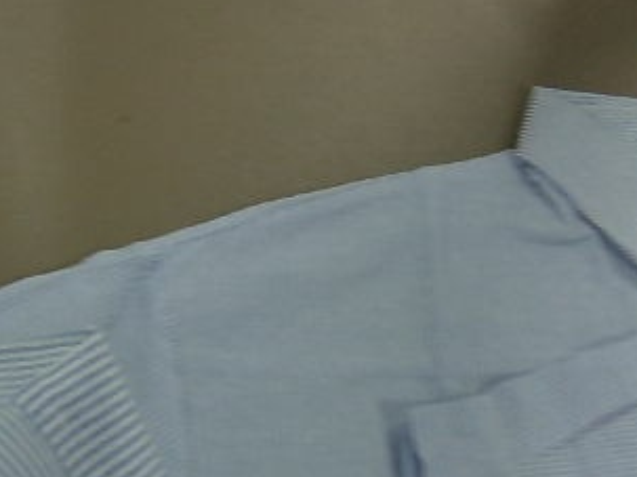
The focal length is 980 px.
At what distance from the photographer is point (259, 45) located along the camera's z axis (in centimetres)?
46.5

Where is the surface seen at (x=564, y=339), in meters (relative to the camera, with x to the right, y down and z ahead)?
(0.105, 0.044, 0.435)

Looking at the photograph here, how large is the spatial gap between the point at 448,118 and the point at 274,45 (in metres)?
0.09

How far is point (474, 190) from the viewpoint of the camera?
0.46 meters

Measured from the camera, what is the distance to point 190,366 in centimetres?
38.3

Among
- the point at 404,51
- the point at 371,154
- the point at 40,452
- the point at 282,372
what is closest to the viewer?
the point at 40,452

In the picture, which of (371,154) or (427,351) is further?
(371,154)

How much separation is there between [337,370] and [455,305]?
0.06 metres

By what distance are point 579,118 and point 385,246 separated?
5.02 inches

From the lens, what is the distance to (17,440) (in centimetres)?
20.4

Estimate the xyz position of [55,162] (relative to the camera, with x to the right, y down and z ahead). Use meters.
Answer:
(-0.111, -0.032, 0.408)

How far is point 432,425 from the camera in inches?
15.71

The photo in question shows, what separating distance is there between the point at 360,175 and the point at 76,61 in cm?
13.7

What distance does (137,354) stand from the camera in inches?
14.90

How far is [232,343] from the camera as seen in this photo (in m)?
0.39

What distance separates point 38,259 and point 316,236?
0.390 ft

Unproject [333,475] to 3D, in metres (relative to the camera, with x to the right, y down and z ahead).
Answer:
(0.006, 0.092, 0.378)

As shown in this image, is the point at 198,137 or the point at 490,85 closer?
the point at 198,137

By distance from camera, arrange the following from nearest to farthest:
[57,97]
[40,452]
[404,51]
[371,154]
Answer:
[40,452] < [57,97] < [371,154] < [404,51]

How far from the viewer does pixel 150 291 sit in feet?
1.29

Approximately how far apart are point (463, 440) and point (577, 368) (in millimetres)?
65

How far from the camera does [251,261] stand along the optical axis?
411mm

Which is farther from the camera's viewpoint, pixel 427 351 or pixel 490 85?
pixel 490 85
